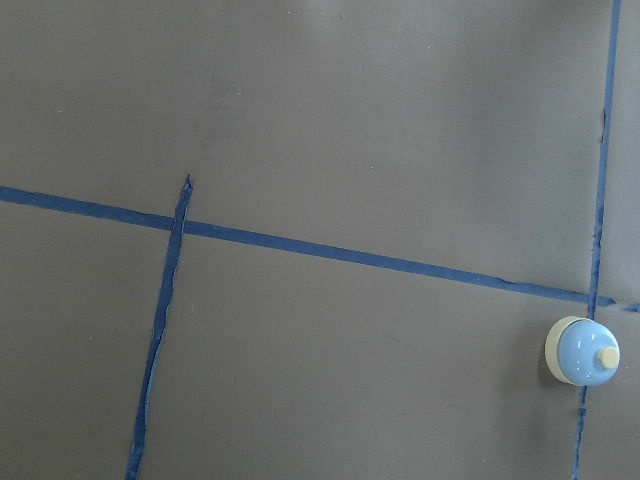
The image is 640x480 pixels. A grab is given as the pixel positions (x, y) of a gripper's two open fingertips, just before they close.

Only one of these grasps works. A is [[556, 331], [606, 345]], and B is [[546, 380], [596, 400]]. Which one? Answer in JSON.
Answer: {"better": "A", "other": "slips"}

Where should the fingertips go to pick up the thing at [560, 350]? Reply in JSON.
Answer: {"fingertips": [[572, 394], [593, 311]]}

